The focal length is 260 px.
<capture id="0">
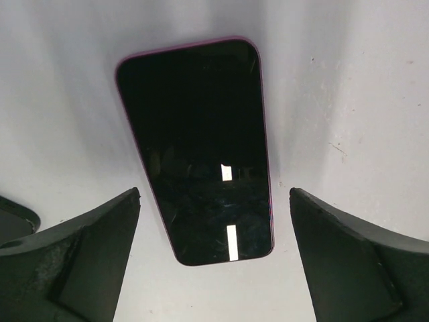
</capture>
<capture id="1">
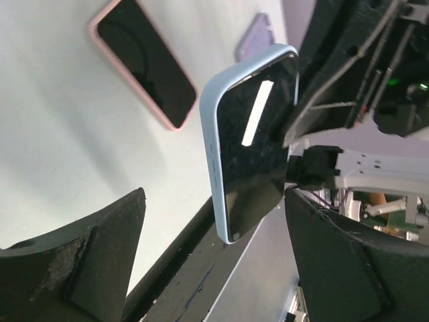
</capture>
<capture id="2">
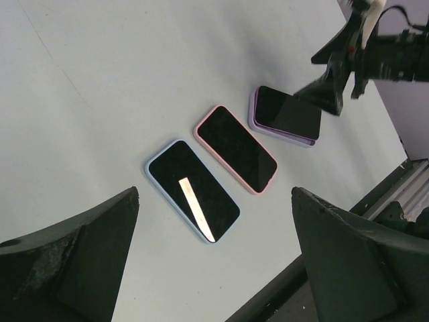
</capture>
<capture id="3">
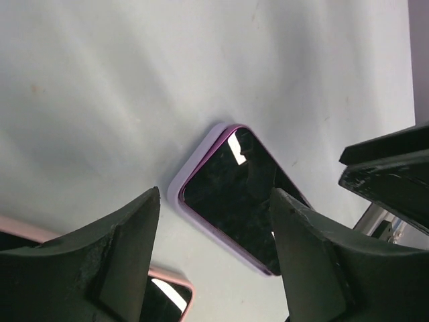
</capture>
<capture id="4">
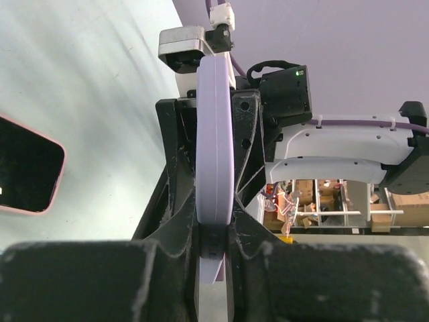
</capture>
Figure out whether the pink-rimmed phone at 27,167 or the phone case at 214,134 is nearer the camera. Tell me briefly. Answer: Should be the phone case.
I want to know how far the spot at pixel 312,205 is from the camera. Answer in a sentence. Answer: I'd say 4.329 metres.
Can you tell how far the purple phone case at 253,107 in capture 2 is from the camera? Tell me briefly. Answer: Estimated at 0.453 metres.
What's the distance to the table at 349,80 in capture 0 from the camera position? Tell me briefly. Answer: 0.136 metres from the camera.
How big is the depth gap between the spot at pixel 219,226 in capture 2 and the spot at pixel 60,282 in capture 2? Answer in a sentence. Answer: Depth difference is 0.304 metres.
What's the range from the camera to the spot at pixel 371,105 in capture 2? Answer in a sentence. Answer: It's roughly 0.637 metres from the lens.
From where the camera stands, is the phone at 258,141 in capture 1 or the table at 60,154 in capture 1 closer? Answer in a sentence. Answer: I'd say the phone.
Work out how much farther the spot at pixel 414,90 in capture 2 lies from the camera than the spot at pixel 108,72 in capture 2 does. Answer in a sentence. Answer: My estimate is 0.296 metres.
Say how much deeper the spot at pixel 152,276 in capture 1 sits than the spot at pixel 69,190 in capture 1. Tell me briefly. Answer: Close to 0.094 metres.
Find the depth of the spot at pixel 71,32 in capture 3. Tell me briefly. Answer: Estimated at 0.131 metres.
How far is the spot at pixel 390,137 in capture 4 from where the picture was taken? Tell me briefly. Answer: Close to 0.343 metres.
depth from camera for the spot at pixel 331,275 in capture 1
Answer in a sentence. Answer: The depth is 0.087 metres.
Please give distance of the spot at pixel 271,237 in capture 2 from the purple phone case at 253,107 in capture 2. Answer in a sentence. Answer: It comes to 0.221 metres.
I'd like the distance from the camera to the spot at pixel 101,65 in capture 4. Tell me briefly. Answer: About 0.342 metres from the camera.
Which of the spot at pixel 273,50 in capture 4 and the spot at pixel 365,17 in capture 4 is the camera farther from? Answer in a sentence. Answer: The spot at pixel 273,50 in capture 4 is deeper.
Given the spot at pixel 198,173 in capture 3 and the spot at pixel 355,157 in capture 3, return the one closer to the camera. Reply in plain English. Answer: The spot at pixel 198,173 in capture 3, by the look of it.
